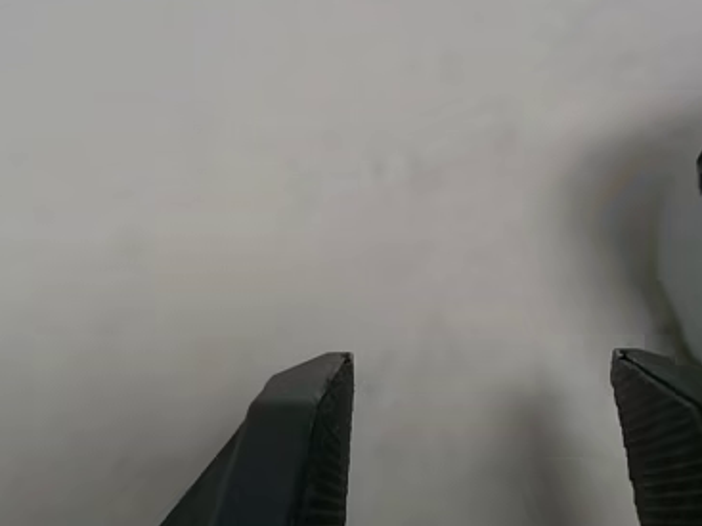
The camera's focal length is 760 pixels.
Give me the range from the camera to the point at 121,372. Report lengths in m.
0.136 m
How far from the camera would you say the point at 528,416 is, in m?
0.127 m
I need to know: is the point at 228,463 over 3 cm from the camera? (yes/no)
yes
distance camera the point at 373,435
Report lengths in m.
0.125 m
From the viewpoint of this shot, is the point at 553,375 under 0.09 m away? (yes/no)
no
